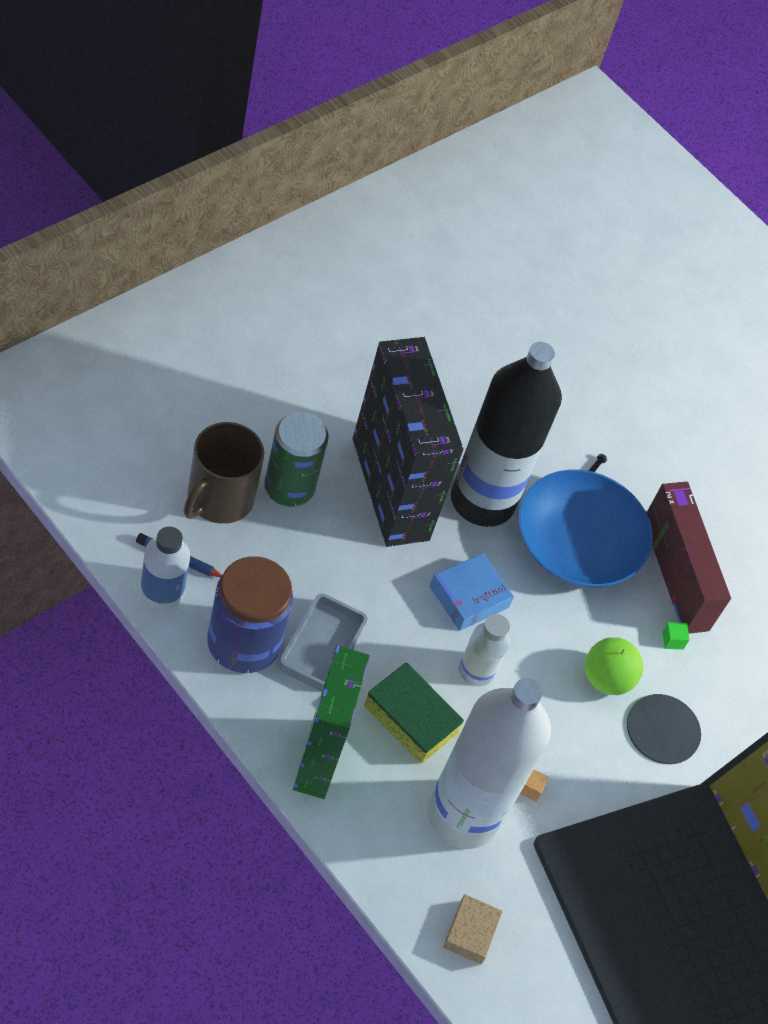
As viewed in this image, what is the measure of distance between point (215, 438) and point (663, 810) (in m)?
0.71

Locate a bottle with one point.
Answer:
[507, 438]

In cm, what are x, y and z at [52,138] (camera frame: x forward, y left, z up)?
(353.8, 65.8, 74.2)

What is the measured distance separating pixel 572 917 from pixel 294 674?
430 millimetres

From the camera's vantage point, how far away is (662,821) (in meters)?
2.10

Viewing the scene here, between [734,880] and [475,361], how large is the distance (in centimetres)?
79.1

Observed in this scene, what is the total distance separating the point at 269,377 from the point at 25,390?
12.60 inches

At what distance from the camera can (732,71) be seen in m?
4.04

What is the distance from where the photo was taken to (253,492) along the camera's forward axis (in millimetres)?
2213

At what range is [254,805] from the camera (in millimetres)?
2859

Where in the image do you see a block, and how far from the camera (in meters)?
(534, 785), 2.084 meters

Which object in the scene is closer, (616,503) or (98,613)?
(616,503)

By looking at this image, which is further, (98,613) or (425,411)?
(98,613)

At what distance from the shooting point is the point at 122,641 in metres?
2.98

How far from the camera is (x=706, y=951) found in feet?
6.63

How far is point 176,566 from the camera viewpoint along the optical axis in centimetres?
208.3

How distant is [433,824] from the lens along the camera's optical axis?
2.05 metres

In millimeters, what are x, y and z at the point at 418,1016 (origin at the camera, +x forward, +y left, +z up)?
(2718, -53, -770)
